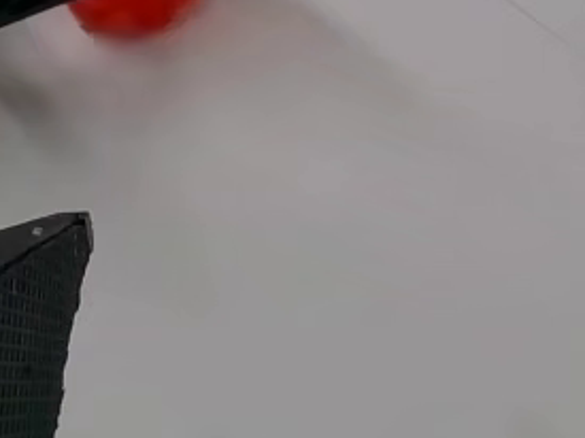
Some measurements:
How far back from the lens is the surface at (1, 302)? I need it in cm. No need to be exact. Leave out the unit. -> 8
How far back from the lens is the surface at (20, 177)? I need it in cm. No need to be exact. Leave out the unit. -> 29
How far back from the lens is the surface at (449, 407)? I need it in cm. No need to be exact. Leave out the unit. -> 24
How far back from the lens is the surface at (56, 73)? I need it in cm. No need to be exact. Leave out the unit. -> 33
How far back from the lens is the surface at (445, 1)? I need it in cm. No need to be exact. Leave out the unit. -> 36
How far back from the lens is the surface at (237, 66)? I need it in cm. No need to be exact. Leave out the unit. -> 33
